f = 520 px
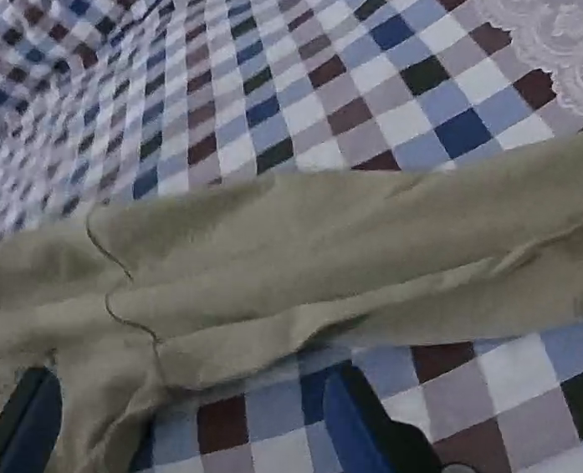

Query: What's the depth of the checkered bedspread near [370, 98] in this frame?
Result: 0.29 meters
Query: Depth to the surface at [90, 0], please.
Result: 0.62 meters
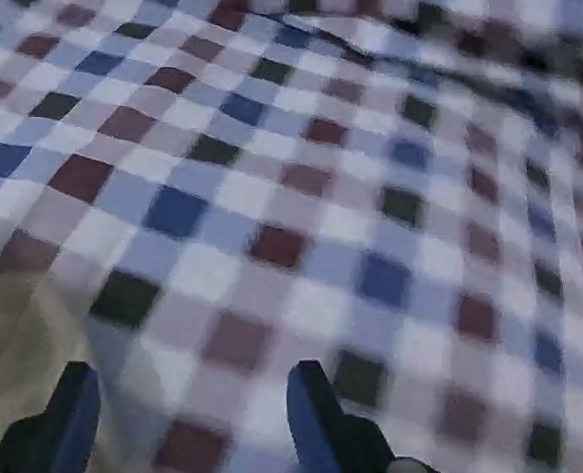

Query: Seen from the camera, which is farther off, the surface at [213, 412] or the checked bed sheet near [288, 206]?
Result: The checked bed sheet near [288, 206]
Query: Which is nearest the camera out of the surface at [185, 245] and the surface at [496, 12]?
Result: The surface at [185, 245]
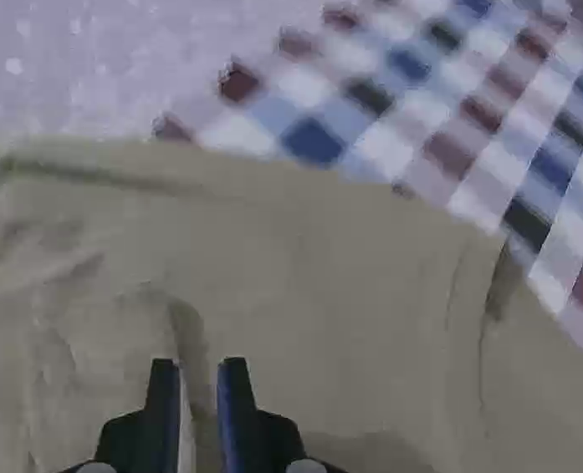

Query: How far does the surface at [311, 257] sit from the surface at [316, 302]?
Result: 0.02 meters
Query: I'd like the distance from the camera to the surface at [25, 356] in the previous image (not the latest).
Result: 0.18 meters
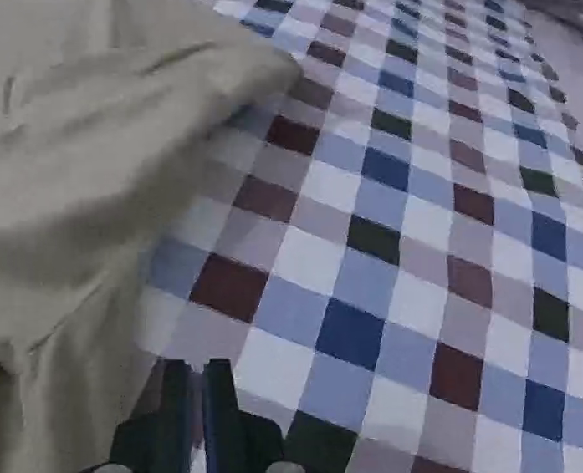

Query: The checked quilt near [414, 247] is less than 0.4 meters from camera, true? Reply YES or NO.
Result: YES
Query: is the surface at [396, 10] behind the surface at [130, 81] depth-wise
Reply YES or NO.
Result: YES
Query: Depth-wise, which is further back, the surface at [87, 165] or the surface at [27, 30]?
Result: The surface at [27, 30]
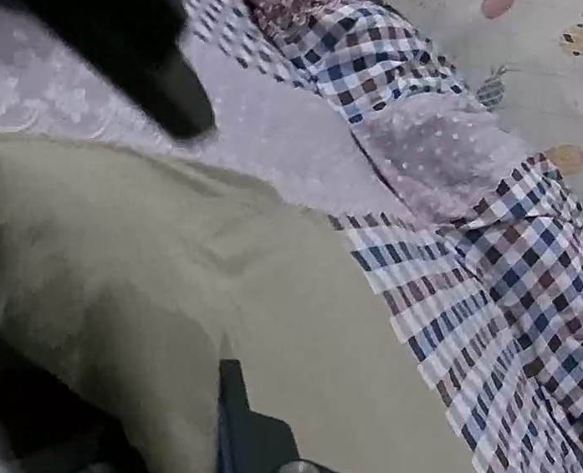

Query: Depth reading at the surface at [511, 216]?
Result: 0.80 meters
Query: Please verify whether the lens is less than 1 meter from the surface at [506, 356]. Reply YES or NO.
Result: YES
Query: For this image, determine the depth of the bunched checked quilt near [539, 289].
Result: 0.79 meters
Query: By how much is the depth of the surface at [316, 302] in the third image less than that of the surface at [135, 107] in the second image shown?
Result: 0.09 meters
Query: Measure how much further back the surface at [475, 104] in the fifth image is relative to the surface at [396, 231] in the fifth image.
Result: 0.39 meters
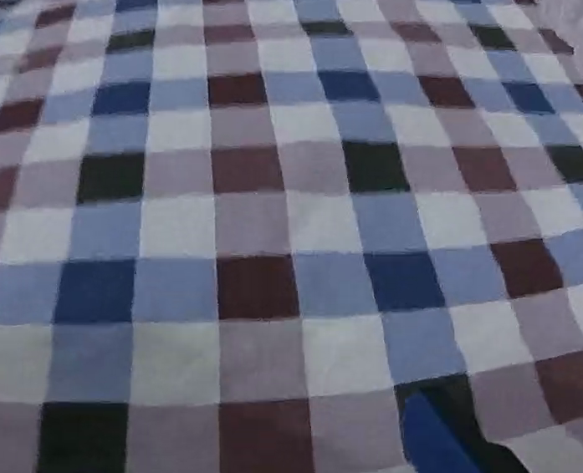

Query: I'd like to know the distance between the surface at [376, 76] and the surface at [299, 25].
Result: 0.06 meters
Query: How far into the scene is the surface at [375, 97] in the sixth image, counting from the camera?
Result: 0.22 meters
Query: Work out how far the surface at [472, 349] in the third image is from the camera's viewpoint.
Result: 0.19 meters
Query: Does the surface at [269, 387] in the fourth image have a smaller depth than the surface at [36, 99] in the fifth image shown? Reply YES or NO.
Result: YES
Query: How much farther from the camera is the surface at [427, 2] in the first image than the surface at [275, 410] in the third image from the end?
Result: 0.15 meters
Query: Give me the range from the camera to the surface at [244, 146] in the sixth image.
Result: 0.20 meters
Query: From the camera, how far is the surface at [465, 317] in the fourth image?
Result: 0.20 meters
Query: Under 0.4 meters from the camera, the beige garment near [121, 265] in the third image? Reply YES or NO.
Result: YES
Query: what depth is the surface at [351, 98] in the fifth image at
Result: 0.87 meters
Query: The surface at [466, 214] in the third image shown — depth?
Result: 0.22 meters
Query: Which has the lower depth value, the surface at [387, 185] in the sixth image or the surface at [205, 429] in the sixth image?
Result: The surface at [205, 429] in the sixth image
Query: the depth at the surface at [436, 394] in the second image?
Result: 0.21 meters
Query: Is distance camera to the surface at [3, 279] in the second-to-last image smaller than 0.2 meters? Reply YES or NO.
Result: YES
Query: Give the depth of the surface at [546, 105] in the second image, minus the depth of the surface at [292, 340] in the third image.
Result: 0.16 meters
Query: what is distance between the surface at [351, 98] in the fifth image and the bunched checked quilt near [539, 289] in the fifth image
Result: 0.46 meters
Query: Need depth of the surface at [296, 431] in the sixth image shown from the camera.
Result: 0.13 meters
